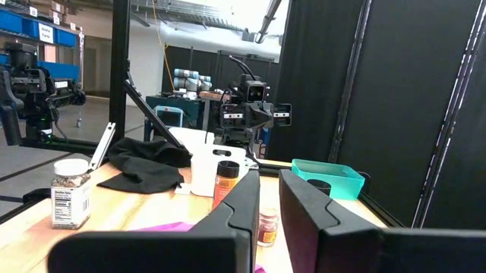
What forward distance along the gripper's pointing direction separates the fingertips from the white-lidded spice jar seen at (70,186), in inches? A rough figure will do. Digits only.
9
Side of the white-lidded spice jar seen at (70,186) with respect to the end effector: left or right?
left
